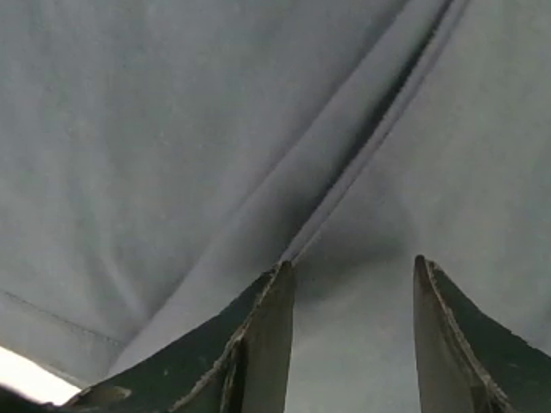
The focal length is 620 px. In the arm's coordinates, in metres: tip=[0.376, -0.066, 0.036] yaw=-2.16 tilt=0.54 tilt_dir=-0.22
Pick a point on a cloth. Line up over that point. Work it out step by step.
Cloth: pixel (532, 53)
Where the gripper would land: (368, 236)
Offset right in the picture ≈ 0.038 m
Offset up in the picture ≈ 0.051 m
Picture right, in the arm's axes = (cos(yaw), sin(yaw)) = (cos(-2.16), sin(-2.16)) = (-0.556, -0.831)
Picture up, in the arm's axes = (-sin(yaw), cos(yaw)) = (0.831, -0.556)
Move = offset right * picture right + offset up * picture up = 0.038 * (-0.556, -0.831) + 0.051 * (0.831, -0.556) = (0.021, -0.060) m
Goal = tip + move = (0.376, -0.066) + (0.021, -0.060) = (0.397, -0.126) m
Distance to move = sqrt(0.021^2 + (-0.060)^2) = 0.064 m
Lined up already (within 0.02 m)? 0.064 >= 0.02, so no
